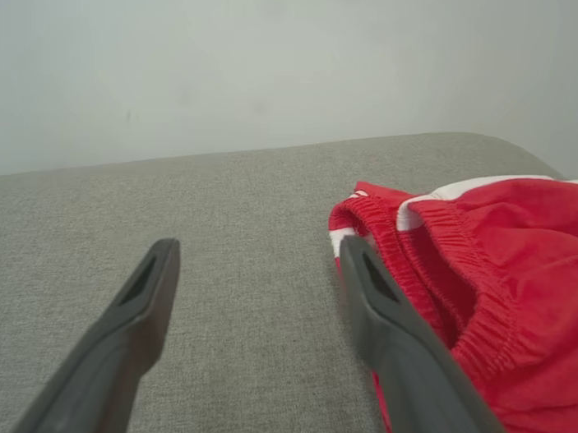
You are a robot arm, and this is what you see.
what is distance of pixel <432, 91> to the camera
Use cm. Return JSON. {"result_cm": 49.3}
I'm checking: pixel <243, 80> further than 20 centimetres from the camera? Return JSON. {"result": true}
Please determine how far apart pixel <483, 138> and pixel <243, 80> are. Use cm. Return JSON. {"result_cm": 27.6}
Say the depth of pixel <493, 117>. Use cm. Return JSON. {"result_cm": 51.0}
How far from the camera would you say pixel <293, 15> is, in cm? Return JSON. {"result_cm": 44.5}
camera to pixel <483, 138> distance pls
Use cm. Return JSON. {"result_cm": 41.5}
